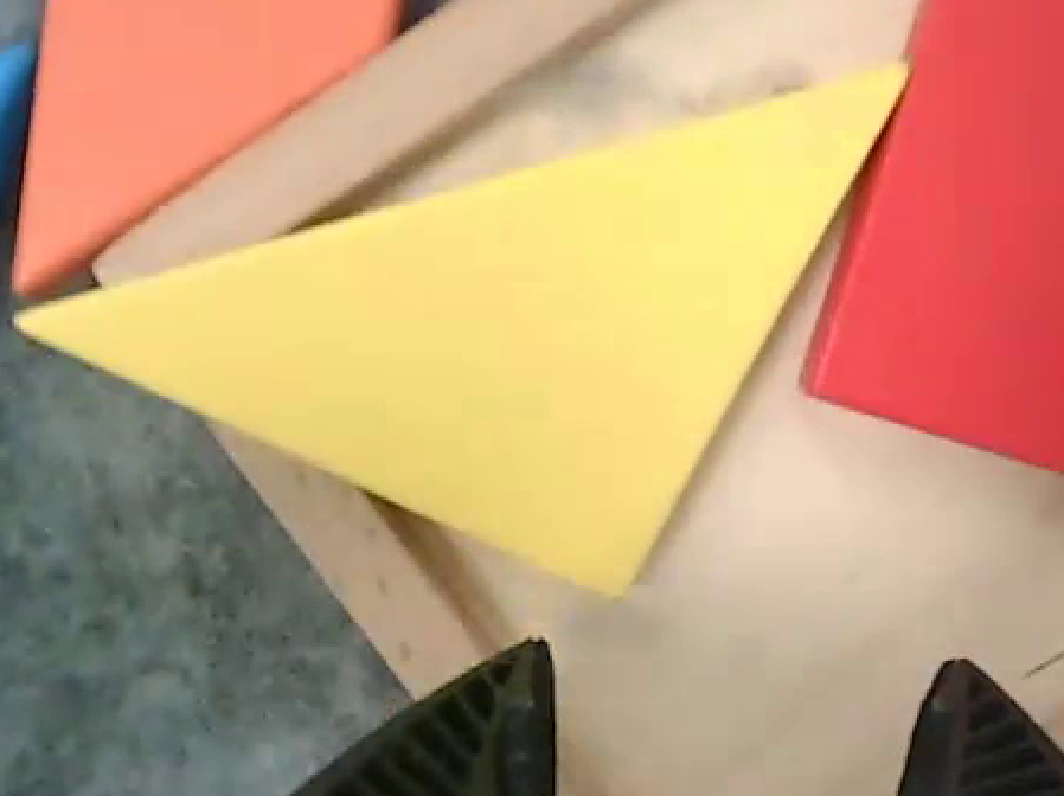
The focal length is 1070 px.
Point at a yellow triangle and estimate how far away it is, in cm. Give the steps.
Position in the image: (498, 323)
Edge pixels: (460, 189), (571, 581)
Apparent size = sqrt((571 - 460)^2 + (581 - 189)^2) = 407 px
Physical size ≈ 4.7 cm
Distance = focal length * physical size / apparent size = 1070 * 4.7 / 407 = 12.4 cm
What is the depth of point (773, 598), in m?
0.139
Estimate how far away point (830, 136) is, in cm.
13.0
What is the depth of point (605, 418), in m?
0.128
